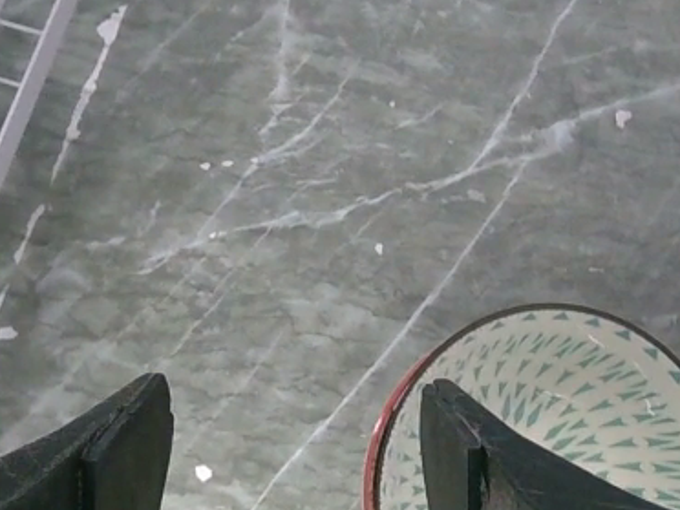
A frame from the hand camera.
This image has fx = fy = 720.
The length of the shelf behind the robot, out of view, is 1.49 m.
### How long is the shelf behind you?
The shelf behind me is 1.49 m long.

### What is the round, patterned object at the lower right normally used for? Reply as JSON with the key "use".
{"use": "holding or serving food"}

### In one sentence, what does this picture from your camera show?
It shows my dark gripper fingers over a grey marble-look surface, with a green-patterned bowl at the lower right and part of a white rack-like object at the top left.

### how far away is the red-rimmed bowl @ x=585, y=421 from the point at x=382, y=328
Roughly is fine. Reply in plain English.
The segment joining the point at x=382, y=328 and the red-rimmed bowl @ x=585, y=421 has a length of 112 mm.

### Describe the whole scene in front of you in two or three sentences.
A grey, marble-look surface with white veins and some pale chipped spots fills most of the view. A bowl with a green pattern on a pale inside and a reddish outside sits at the lower right, partly out of frame. My two dark gripper fingers reach in from the bottom, and part of a white rack-like object shows at the top left.

